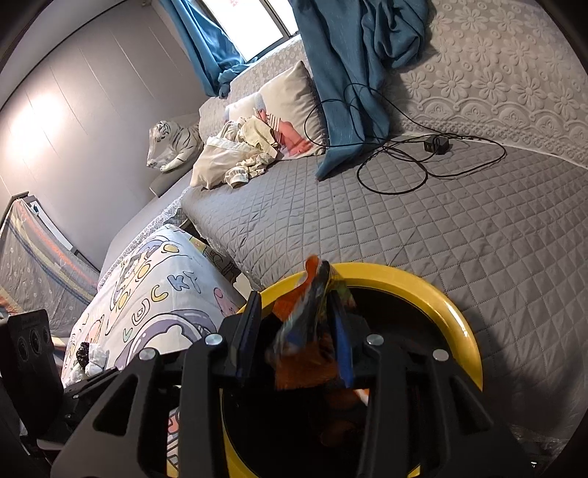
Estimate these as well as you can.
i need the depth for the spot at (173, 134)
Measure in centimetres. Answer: 179.7
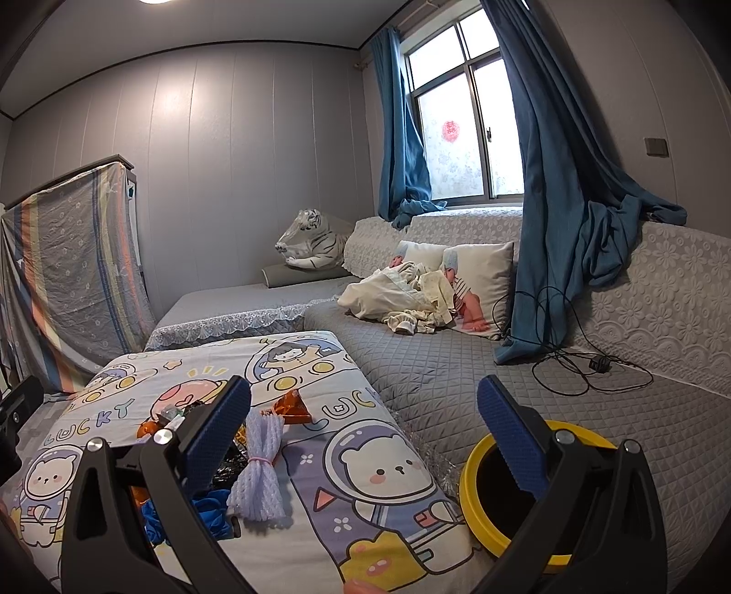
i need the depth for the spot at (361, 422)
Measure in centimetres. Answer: 39.4
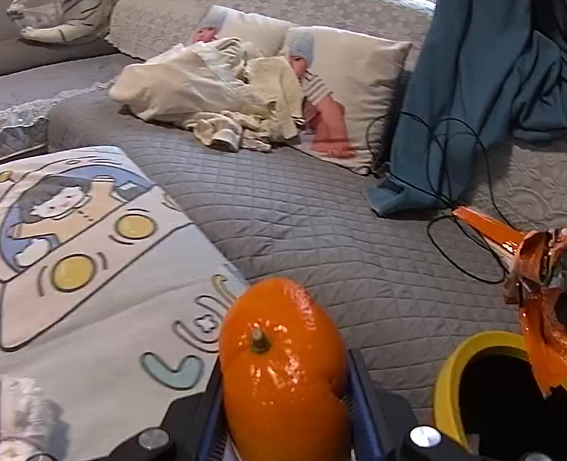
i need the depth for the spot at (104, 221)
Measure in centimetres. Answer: 38.7
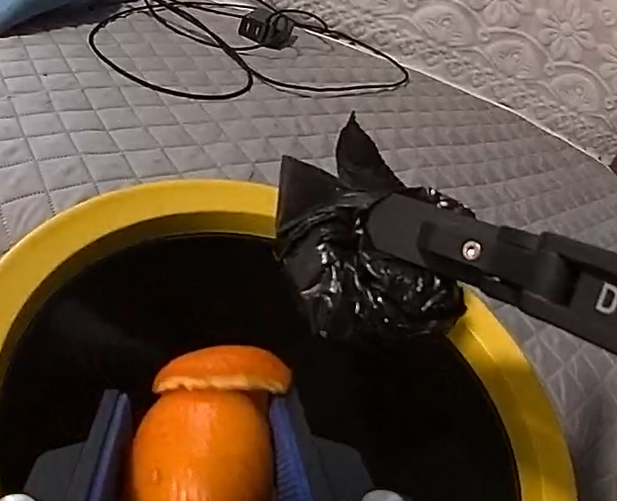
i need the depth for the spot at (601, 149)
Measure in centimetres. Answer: 83.1
